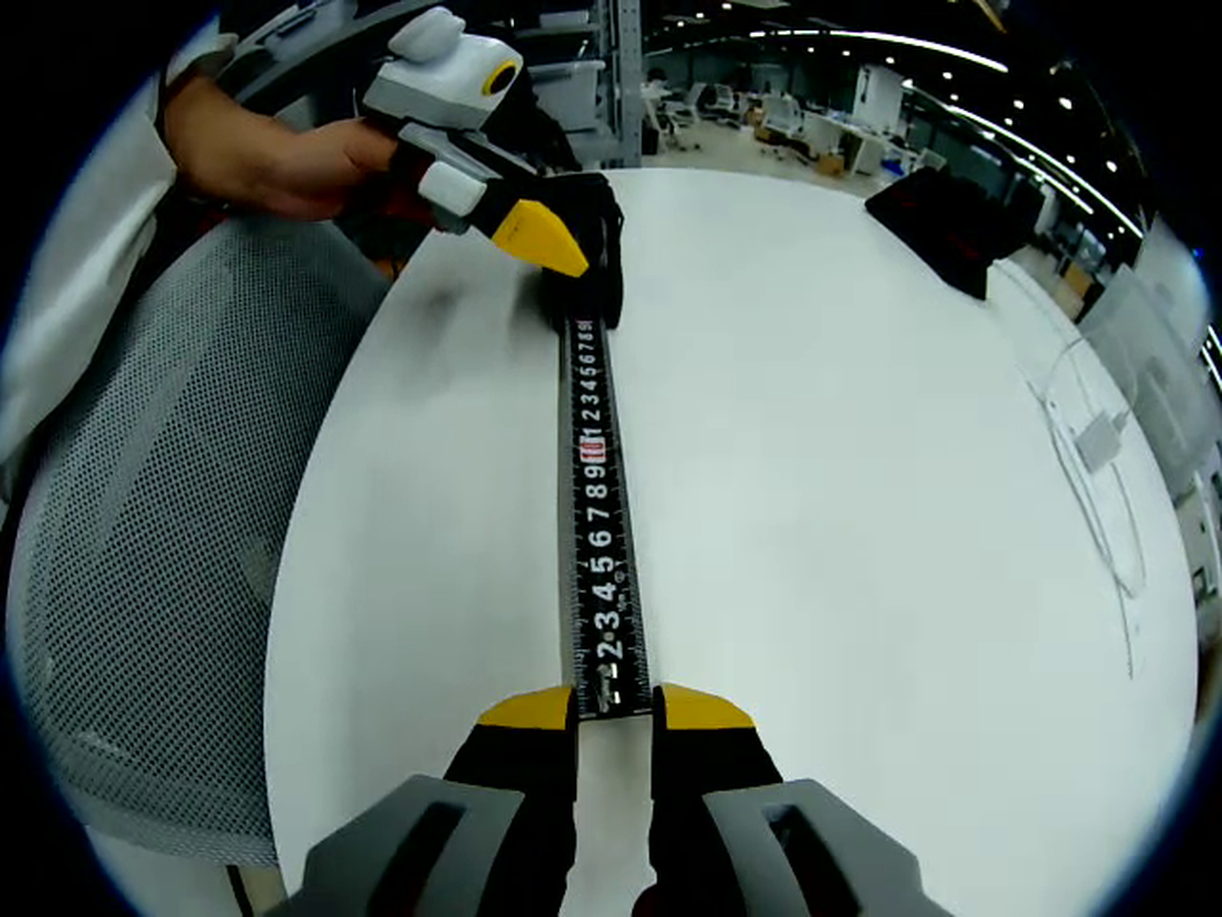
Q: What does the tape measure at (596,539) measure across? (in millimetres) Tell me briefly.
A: The width across the tape measure at (596,539) works out to 26 millimetres.
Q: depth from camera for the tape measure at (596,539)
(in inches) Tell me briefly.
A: The tape measure at (596,539) is at a depth of 5.9 inches.
